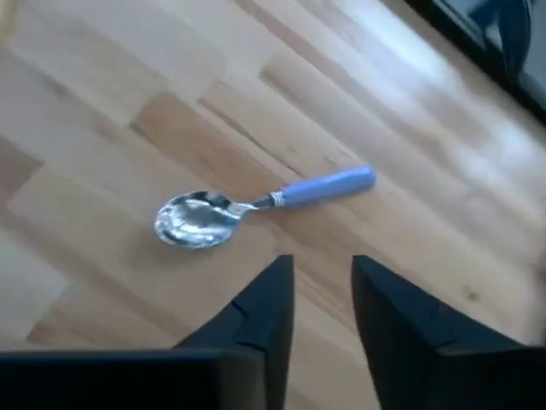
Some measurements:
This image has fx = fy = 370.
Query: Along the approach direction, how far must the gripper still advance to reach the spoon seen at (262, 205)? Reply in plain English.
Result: Along where the gripper points, the separation between its tips and the spoon seen at (262, 205) is 13.6 cm.
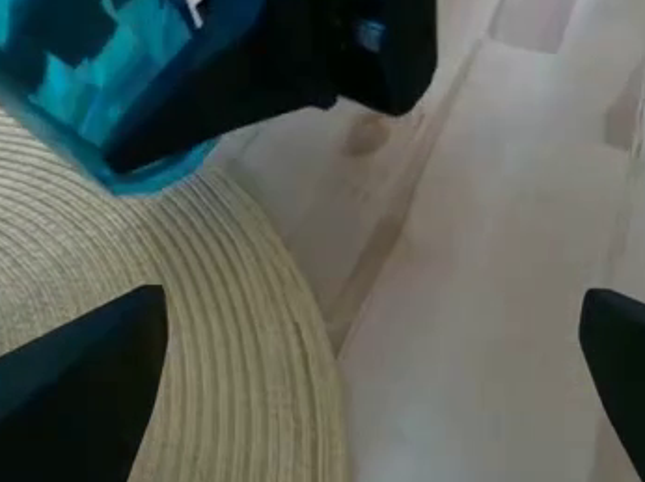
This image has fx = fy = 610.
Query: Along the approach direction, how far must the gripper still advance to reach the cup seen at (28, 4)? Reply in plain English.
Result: Along where the gripper points, the separation between its tips and the cup seen at (28, 4) is 7.6 cm.
